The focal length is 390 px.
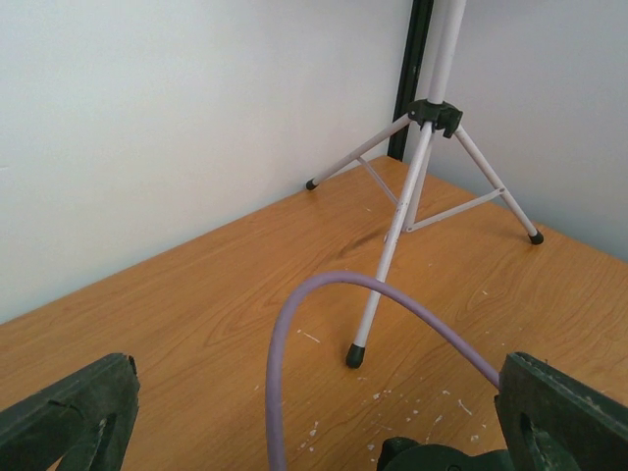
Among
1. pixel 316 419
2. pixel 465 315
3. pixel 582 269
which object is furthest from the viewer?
pixel 582 269

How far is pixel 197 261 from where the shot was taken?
59.0cm

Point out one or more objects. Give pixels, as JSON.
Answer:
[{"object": "purple cable", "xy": [281, 343]}]

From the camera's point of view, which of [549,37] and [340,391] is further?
[549,37]

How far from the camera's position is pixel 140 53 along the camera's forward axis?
0.453 meters

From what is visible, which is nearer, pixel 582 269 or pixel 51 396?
pixel 51 396

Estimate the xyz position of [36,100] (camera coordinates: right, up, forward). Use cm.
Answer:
(-29.3, 14.6, 40.6)

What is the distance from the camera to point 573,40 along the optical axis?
1.959ft

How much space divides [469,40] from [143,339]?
2.457ft

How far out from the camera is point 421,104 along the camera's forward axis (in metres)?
0.477

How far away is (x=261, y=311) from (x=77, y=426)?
44.9 cm

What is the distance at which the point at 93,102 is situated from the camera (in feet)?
1.458

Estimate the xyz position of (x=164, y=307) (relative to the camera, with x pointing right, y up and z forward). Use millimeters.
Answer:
(-197, -95, 514)

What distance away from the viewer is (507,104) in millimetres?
706

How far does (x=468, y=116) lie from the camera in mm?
772

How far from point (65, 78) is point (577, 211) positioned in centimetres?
80.5

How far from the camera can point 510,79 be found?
2.252ft

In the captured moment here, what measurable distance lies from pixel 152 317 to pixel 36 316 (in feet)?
0.490
